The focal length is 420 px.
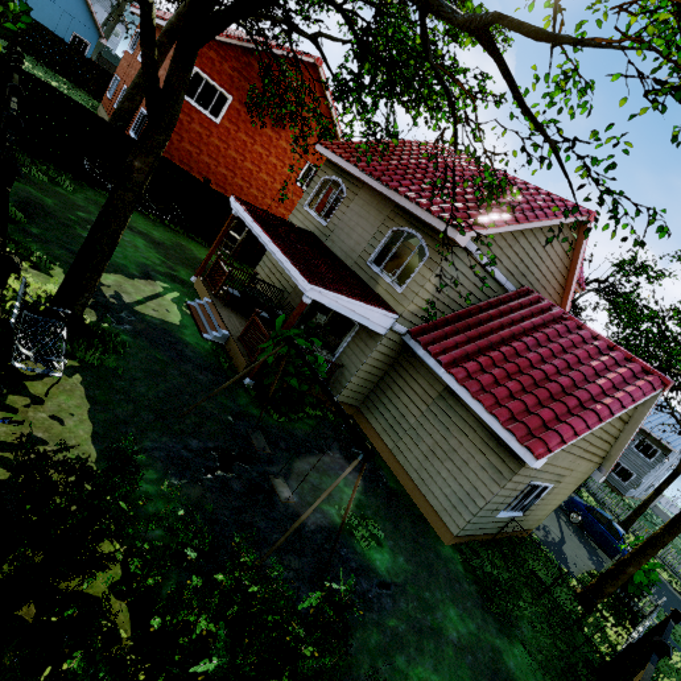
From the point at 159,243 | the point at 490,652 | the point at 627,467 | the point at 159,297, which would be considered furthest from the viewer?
the point at 627,467

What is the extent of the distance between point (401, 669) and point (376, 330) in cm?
801

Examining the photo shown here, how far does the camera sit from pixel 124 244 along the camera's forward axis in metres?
14.1

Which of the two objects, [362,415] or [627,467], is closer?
[362,415]

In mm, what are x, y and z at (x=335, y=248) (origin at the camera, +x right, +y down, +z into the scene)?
(-97, -3138, 15042)

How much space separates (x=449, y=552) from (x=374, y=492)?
2379 mm

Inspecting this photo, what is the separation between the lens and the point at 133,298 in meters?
11.3

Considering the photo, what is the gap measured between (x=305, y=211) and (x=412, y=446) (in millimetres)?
10170

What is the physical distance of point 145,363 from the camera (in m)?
9.18

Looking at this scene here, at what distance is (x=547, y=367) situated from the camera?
35.8ft

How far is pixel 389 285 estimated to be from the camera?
1272 centimetres

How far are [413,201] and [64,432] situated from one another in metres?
10.1

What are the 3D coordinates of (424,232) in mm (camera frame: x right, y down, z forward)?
(2489, -3094, 12431)

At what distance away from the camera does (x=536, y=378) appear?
10.6 meters

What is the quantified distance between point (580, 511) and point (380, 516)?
15613 mm

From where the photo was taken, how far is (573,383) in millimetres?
10502

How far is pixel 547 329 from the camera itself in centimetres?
1219

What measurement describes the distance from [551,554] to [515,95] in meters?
14.6

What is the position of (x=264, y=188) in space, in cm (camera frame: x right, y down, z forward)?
(-417, -852, 2504)

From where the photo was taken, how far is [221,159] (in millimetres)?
23203

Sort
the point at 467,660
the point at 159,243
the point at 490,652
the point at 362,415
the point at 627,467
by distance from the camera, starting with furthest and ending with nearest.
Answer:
1. the point at 627,467
2. the point at 159,243
3. the point at 362,415
4. the point at 490,652
5. the point at 467,660

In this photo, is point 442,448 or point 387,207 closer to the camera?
point 442,448
